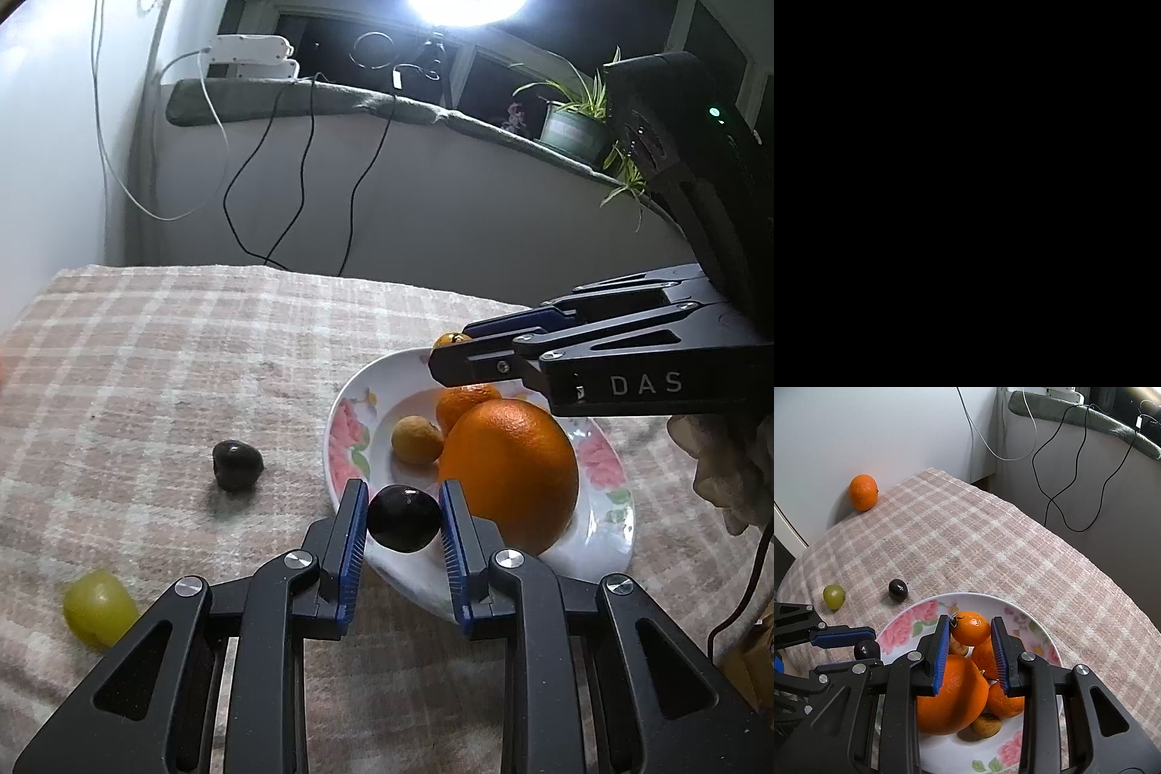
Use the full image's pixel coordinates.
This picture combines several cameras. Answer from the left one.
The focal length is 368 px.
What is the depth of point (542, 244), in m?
0.640
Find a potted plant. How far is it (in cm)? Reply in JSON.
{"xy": [575, 121], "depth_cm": 50.5}
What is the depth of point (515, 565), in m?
0.073
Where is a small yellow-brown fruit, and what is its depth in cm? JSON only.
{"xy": [417, 440], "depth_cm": 18.4}
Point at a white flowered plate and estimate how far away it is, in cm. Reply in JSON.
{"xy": [350, 428], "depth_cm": 17.6}
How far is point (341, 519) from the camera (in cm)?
9.4
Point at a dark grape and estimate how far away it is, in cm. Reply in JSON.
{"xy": [405, 519], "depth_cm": 10.6}
